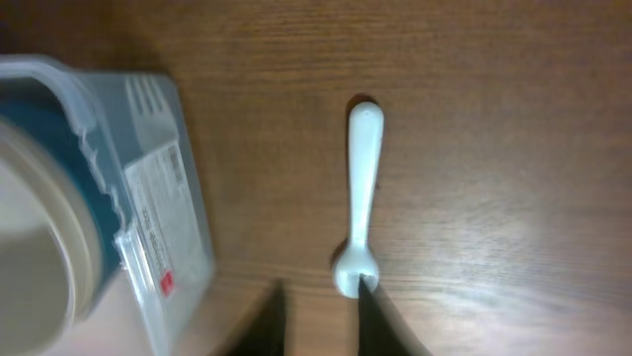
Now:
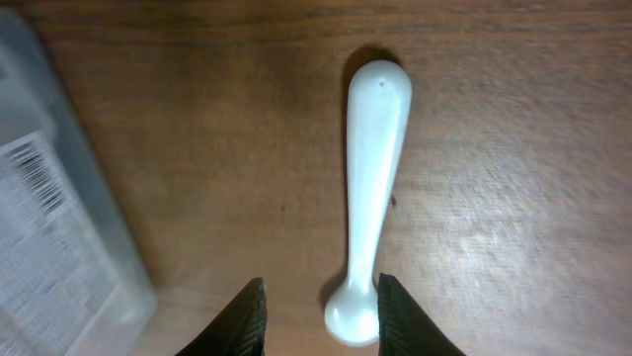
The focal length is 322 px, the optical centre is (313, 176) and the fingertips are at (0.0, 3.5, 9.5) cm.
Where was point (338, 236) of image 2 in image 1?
[343, 213]
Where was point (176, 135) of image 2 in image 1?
[246, 146]
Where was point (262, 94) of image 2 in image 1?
[300, 121]
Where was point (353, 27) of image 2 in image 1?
[351, 84]
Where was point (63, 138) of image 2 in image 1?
[183, 146]
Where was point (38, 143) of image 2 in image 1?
[176, 146]
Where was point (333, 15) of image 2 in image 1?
[340, 79]
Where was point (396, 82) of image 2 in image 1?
[375, 113]
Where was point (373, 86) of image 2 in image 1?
[362, 115]
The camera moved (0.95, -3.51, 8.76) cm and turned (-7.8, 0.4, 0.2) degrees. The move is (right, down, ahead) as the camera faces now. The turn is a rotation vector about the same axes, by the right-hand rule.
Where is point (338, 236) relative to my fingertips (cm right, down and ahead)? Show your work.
Match in image 1: (343, 213)
Lens distortion: small
With the camera's turn undone = (343, 213) rotated by (7.8, -0.4, -0.2) degrees = (341, 169)
Disparity in y = 169 - 236 = -67 px
Pixels from centre = 169 - 176 = -7 px
Depth = (focal length * move down - pixels from centre * move ahead) / disparity = (322 * (-3.51) - (-7) * 8.76) / (-67) = (-1130.22 - (-61.32)) / (-67) = -1068.9 / (-67) = 16.0 cm
Right of the camera = (x - centre x) * depth / focal length = (338 - 313) * 16.0 / 322 = 1.2 cm
Down from the camera = (y - centre y) * depth / focal length = (236 - 176) * 16.0 / 322 = 3.0 cm
Offset = (right, down, depth) - fingertips = (1.2, 3.0, 16.0) - (0.0, 3.5, 9.5) = (1.2, -0.5, 6.5) cm
Is that point where the fingertips would close? no
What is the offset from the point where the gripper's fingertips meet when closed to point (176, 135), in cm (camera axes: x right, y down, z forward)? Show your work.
Match in image 1: (246, 146)
Lens distortion: small
With the camera's turn undone = (246, 146) rotated by (7.8, -0.4, -0.2) degrees = (242, 101)
Disparity in x = 242 - 176 = 66 px
Pixels from centre = 242 - 313 = -71 px
Depth = (focal length * move right - pixels from centre * move ahead) / disparity = (322 * 0.95 - (-71) * 8.76) / 66 = (305.9 - (-621.96)) / 66 = 927.86 / 66 = 14.1 cm
Right of the camera = (x - centre x) * depth / focal length = (176 - 313) * 14.1 / 322 = -6.0 cm
Down from the camera = (y - centre y) * depth / focal length = (135 - 176) * 14.1 / 322 = -1.8 cm
Offset = (right, down, depth) - fingertips = (-6.0, -1.8, 14.1) - (0.0, 3.5, 9.5) = (-6.0, -5.3, 4.6) cm
Is that point where the fingertips would close? no
